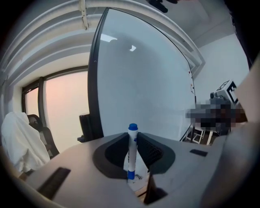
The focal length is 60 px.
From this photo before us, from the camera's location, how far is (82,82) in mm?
762

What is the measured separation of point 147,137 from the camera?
0.08 meters

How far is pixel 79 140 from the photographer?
92 mm

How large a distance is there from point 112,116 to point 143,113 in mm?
86

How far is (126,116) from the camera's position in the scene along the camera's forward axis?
149 millimetres

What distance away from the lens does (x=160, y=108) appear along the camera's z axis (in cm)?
20.4

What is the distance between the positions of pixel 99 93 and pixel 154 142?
0.13 metres

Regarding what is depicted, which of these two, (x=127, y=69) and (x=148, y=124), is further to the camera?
(x=148, y=124)

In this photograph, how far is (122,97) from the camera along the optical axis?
144 mm

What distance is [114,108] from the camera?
135 mm

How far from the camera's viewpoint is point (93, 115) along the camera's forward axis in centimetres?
11.0

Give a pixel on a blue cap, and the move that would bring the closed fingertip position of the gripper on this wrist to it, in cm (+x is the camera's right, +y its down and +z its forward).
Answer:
(133, 127), offset (-0.4, -1.2, -1.0)

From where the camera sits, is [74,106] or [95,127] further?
[74,106]

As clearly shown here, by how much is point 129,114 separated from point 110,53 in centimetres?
16.3

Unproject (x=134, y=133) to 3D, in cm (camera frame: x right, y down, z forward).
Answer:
(0.7, 5.1, 9.8)

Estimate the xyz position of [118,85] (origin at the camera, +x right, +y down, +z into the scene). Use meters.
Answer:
(-0.029, -0.042, 0.140)

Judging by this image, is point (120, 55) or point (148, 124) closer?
point (120, 55)

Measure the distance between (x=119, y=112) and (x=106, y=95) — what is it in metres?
0.05
